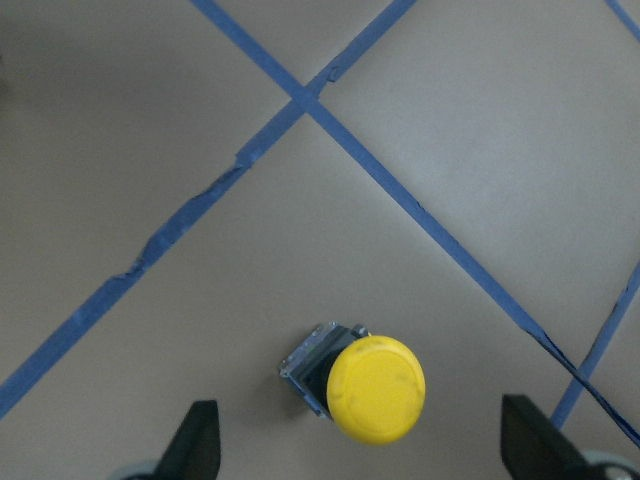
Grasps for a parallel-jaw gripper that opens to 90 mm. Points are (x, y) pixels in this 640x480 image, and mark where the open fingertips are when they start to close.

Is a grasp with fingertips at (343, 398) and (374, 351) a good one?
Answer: No

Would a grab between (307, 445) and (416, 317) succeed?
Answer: Yes

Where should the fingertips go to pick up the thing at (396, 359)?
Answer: [[317, 434], [399, 318]]

